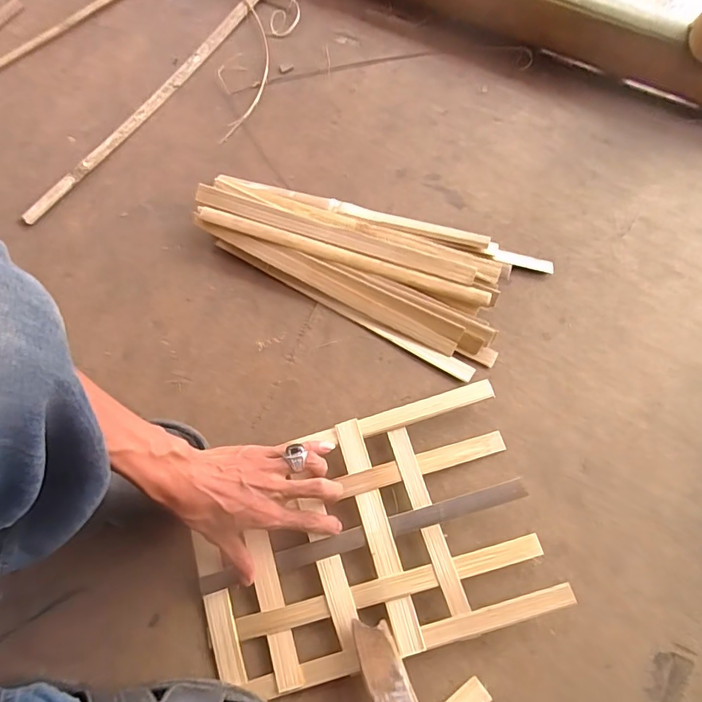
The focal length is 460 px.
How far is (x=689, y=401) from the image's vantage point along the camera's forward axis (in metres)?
0.499

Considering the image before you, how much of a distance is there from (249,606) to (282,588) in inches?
1.60

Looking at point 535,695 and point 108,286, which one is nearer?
point 535,695

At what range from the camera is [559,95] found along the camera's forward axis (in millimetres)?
606

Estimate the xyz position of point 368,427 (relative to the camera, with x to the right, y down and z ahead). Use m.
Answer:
(0.019, 0.081, 0.491)

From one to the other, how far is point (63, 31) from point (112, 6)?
0.257 feet

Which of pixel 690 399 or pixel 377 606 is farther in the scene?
pixel 690 399

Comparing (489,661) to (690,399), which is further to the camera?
(690,399)

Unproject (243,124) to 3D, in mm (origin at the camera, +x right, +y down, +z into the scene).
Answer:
(-141, -299, 606)

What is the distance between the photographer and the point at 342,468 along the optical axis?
48.6cm

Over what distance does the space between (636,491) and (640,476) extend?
0.054 ft

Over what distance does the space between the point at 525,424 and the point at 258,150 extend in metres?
0.469

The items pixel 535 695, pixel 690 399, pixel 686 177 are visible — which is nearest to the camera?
pixel 535 695

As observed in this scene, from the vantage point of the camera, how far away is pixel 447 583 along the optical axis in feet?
1.462

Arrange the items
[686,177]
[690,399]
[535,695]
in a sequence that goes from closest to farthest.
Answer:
1. [535,695]
2. [690,399]
3. [686,177]

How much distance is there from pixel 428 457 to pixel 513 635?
18.4cm

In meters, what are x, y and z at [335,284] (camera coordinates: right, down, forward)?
(-0.018, -0.077, 0.530)

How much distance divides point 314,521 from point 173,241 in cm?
37.8

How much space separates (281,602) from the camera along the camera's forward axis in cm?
45.6

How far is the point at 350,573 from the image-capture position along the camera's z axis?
0.460 m

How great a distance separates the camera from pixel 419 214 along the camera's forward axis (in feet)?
1.857

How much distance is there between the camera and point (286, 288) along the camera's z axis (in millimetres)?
544

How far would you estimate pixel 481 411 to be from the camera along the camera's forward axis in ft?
1.648
